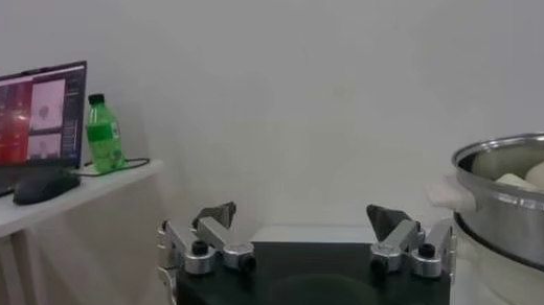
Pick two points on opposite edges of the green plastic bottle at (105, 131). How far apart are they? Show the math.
Physical span ≈ 6.4 cm
Opposite edges: (87, 136), (118, 129)
Span in the image = √((118 - 87)² + (136 - 129)²) = 32 px
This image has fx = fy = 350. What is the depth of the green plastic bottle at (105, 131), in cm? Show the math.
Distance = focal length · physical span / span in the image = 350 · 6.4 / 32 = 70.0 cm
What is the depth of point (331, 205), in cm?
80.7
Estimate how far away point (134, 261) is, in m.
1.043
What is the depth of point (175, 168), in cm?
92.8
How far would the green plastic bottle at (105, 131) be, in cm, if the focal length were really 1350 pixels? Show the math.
Distance = focal length · physical span / span in the image = 1350 · 6.4 / 32 = 270.0 cm
